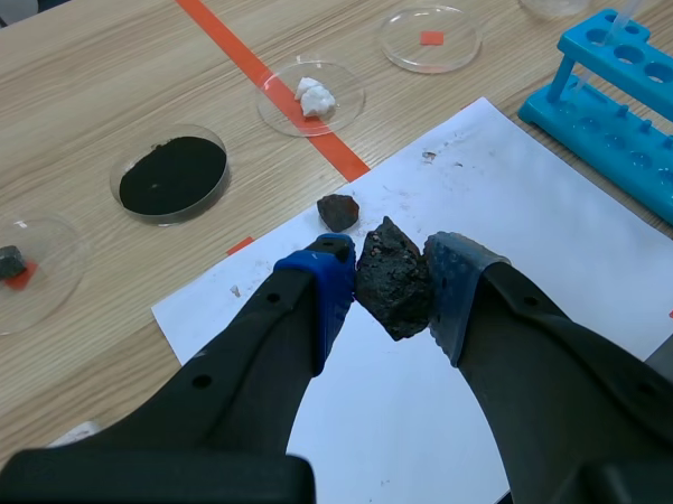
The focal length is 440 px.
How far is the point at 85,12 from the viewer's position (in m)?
0.46

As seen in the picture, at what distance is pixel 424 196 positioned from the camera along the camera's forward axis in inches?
12.46

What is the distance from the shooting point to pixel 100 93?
396 mm

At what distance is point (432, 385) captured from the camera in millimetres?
251

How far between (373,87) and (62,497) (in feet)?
1.23

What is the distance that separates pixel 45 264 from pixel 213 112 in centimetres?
17.4

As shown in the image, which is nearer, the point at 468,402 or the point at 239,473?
the point at 239,473

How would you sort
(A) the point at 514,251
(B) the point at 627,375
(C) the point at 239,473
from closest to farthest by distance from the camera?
(C) the point at 239,473, (B) the point at 627,375, (A) the point at 514,251

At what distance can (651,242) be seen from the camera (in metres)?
0.28

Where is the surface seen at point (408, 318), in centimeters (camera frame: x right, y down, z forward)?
(2.3, 2.1, 13.8)

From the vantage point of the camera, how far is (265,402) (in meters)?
0.09

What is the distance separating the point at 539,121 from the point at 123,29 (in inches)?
15.83

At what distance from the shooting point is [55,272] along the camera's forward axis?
30.6 centimetres

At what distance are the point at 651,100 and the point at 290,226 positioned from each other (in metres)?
0.24

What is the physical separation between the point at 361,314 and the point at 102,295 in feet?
0.56

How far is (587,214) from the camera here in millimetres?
298

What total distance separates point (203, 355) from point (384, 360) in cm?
18.9

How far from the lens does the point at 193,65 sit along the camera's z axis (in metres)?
0.41

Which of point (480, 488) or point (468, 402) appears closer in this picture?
point (480, 488)

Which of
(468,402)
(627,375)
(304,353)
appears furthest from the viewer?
(468,402)

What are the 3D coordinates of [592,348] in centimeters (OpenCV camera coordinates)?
(4.9, 1.9, 8.3)

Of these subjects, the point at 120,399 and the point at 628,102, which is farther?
the point at 628,102

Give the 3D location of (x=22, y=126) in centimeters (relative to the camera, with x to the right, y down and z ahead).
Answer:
(-26.9, -10.8, 38.2)
